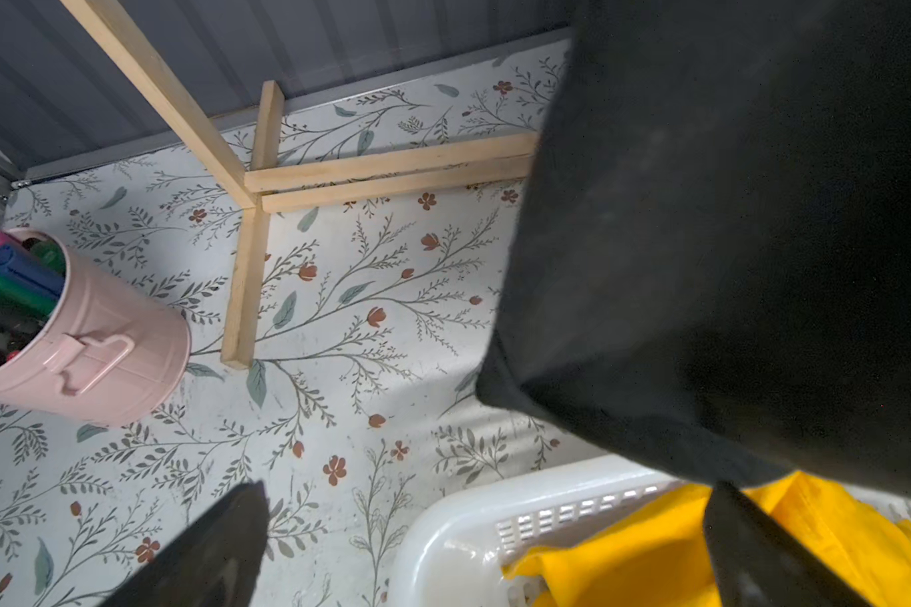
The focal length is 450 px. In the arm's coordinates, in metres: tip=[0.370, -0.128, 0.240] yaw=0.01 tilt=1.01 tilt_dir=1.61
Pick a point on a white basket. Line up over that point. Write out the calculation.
White basket: at (463, 529)
Going straight down, the gripper lands at: (494, 520)
Gap right in the picture ≈ -0.014 m
Gap up in the picture ≈ -0.003 m
Picture right, in the arm's axes = (cos(yaw), sin(yaw)) = (cos(0.01), sin(0.01)) = (1.000, 0.010)
Picture up, in the arm's axes = (-sin(yaw), cos(yaw)) = (-0.010, 1.000)
Move = gap right × picture right + gap up × picture up = -0.014 × (1.000, 0.010) + (-0.003) × (-0.010, 1.000) = (-0.014, -0.003) m
Goal = tip + move = (0.370, -0.128) + (-0.014, -0.003) = (0.356, -0.131) m
Distance to move = √((-0.014)² + (-0.003)²) = 0.014 m
Lined up already (within 0.02 m)? 0.014 < 0.02, so yes
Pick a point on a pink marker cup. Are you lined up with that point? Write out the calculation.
Pink marker cup: at (103, 350)
Going straight down, the gripper lands at: (494, 520)
Gap right in the picture ≈ -0.238 m
Gap up in the picture ≈ 0.086 m
Picture right, in the arm's axes = (cos(yaw), sin(yaw)) = (cos(0.01), sin(0.01)) = (1.000, 0.010)
Picture up, in the arm's axes = (-sin(yaw), cos(yaw)) = (-0.010, 1.000)
Move = gap right × picture right + gap up × picture up = -0.238 × (1.000, 0.010) + 0.086 × (-0.010, 1.000) = (-0.239, 0.084) m
Goal = tip + move = (0.370, -0.128) + (-0.239, 0.084) = (0.131, -0.044) m
Distance to move = √((-0.239)² + 0.084²) = 0.253 m
Lined up (within 0.02 m)? 0.253 ≥ 0.02, so no
